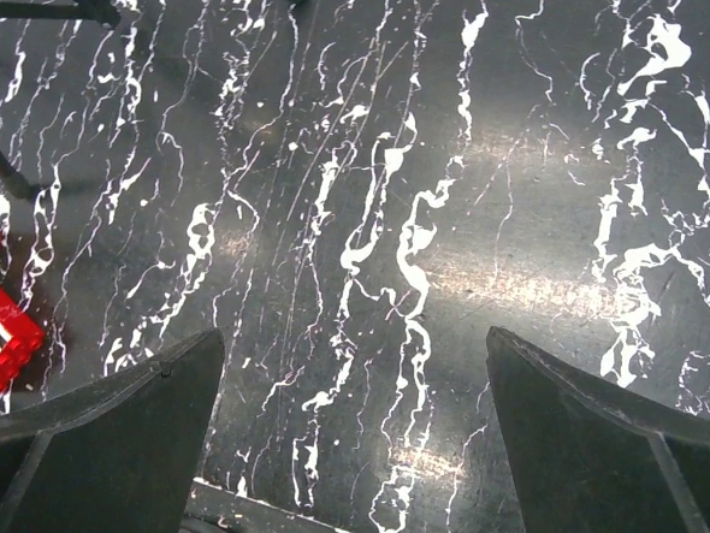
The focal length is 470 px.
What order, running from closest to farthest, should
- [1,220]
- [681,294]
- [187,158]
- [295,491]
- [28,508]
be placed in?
[28,508], [681,294], [295,491], [187,158], [1,220]

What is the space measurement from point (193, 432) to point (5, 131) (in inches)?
18.48

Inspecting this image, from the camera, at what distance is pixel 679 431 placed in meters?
0.069

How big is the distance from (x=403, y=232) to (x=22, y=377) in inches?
13.42

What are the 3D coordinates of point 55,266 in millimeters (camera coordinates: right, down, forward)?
(-257, 0, 404)

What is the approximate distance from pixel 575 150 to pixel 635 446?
277mm

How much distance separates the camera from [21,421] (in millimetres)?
76

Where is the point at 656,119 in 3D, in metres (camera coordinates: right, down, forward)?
(0.190, -0.093, 0.296)

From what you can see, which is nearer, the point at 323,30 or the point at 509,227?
the point at 509,227

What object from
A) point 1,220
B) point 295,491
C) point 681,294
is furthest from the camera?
point 1,220

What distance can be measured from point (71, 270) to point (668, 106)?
0.462 m

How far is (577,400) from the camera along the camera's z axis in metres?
0.088

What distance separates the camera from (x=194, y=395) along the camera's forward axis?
124 mm

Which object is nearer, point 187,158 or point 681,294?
point 681,294

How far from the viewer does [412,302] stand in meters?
0.317

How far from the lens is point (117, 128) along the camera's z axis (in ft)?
1.356

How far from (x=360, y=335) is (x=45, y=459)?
0.262 meters

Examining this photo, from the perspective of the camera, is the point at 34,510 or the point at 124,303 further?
the point at 124,303

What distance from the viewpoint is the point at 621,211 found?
0.957ft

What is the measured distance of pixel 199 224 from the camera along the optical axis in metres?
0.373

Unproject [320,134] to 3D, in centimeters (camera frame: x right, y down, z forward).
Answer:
(-2.6, -10.0, 35.8)

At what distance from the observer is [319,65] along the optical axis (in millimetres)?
370

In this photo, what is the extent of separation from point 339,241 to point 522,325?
0.136 meters
